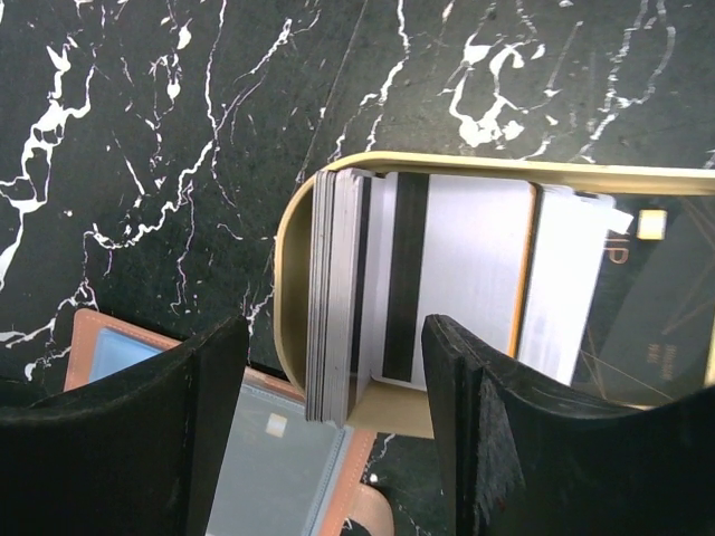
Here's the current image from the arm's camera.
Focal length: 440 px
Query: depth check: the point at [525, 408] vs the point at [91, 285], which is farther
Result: The farther one is the point at [91, 285].
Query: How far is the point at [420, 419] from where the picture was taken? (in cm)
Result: The point at [420, 419] sits about 16.9cm away.
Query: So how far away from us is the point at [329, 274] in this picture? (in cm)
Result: Its depth is about 14.0cm.
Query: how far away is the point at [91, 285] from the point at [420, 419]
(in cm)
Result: Best guess: 17.4cm.
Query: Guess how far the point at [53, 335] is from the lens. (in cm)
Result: That's 22.9cm.
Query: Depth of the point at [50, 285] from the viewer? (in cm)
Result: Close to 22.3cm.
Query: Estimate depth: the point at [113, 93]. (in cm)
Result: Somewhere near 19.9cm.
